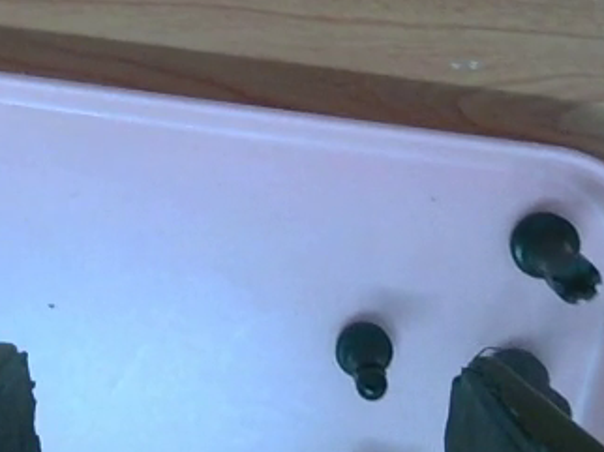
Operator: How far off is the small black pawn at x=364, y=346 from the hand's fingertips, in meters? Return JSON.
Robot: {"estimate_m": 0.112}
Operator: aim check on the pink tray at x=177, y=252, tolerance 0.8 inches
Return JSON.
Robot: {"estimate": false}
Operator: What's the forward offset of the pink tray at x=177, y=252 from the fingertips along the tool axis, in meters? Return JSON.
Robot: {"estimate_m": 0.099}
